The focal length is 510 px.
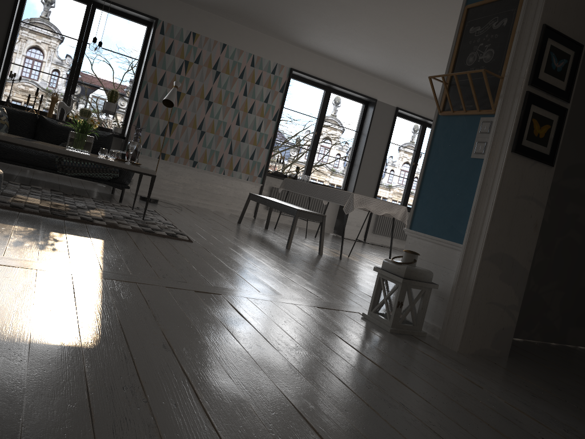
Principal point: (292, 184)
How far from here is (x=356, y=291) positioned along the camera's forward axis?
13.1 ft

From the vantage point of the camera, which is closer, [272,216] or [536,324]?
[536,324]

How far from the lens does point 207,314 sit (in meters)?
2.39

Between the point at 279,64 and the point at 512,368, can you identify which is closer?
the point at 512,368

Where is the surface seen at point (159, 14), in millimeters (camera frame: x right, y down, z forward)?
(-1994, -2545, 7556)

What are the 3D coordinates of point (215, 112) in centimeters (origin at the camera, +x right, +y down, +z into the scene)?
(-124, -116, 808)

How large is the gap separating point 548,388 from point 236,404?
1.85 m

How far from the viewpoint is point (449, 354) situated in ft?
9.10

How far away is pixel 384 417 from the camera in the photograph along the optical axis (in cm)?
172

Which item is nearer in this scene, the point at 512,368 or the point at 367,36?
the point at 512,368

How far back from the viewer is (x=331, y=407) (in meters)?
1.68

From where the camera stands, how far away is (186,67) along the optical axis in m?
7.82

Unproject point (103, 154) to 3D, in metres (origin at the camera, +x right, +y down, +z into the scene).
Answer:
(-1.92, -0.31, 5.15)

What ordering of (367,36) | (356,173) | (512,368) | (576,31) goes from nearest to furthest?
(512,368), (576,31), (367,36), (356,173)

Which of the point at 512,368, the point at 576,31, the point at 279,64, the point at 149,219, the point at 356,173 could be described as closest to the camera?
the point at 512,368

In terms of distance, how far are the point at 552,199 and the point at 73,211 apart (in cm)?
382

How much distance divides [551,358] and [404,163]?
4578 centimetres

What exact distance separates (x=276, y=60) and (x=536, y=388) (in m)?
6.83

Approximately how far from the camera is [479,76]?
3.22 metres

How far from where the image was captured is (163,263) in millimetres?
3270

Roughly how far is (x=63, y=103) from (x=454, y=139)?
5869 millimetres

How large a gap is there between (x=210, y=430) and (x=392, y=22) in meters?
5.90

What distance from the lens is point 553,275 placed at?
3818 mm
